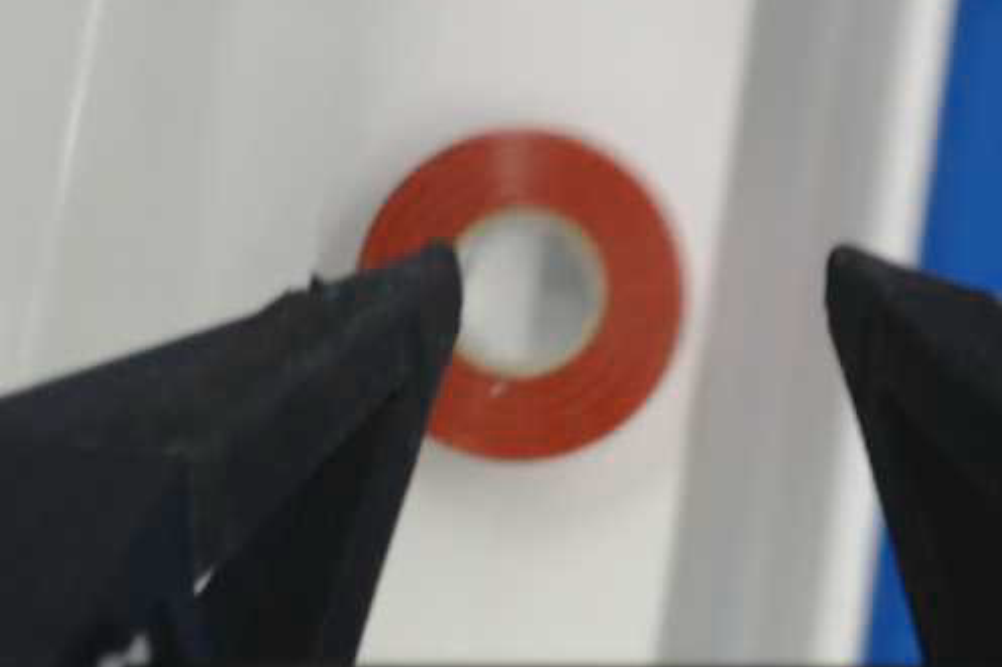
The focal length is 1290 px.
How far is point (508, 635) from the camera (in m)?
0.301
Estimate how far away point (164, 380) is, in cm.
10.8
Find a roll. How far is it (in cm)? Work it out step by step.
Pixel: (637, 296)
Endpoints: (469, 137), (599, 442)
Size in the image = √((599 − 469)² + (442 − 137)²) = 332 px
Physical size ≈ 7.5 cm
Distance from the camera = focal length × physical size ÷ size in the image = 1290 × 7.5 ÷ 332 = 29.1 cm
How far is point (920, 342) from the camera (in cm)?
12.6
